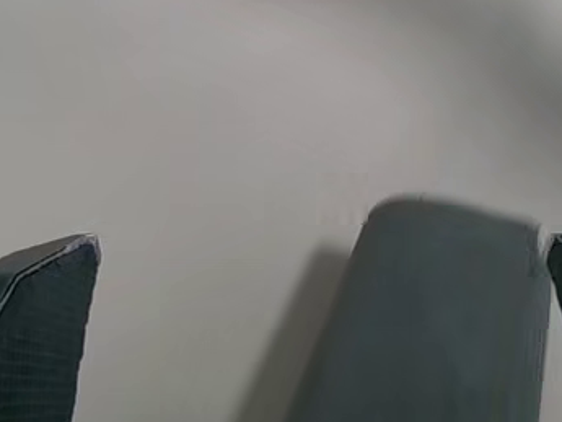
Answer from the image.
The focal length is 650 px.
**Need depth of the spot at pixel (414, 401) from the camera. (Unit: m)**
The depth is 0.158 m.

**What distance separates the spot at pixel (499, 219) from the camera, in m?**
Approximately 0.203 m.

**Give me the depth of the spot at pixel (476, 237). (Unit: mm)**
198 mm or so.

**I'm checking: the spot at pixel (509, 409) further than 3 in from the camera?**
Yes

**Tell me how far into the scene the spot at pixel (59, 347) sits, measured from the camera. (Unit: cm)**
8.4 cm from the camera.

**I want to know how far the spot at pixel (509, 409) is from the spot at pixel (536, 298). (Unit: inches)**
Roughly 1.5 in in a straight line.

